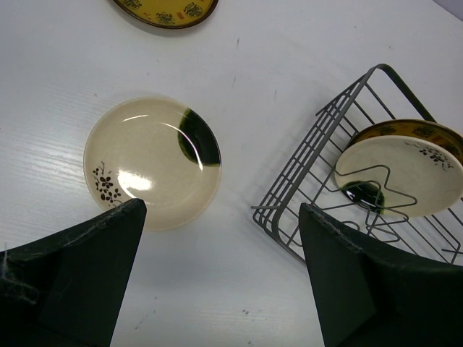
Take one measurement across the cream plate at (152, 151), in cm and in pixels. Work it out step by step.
Physical span ≈ 15.4 cm
Edge pixels: (91, 131), (215, 192)
Apparent span = √((215 − 91)² + (192 − 131)²) = 138 px
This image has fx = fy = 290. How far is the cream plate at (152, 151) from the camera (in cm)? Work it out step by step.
Depth = focal length × physical span / apparent span = 290 × 15.4 / 138 = 32.4 cm
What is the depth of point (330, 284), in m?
0.101
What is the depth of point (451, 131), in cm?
32.8
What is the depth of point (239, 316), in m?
0.361
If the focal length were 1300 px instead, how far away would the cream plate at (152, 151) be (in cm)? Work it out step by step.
Depth = focal length × physical span / apparent span = 1300 × 15.4 / 138 = 145.1 cm
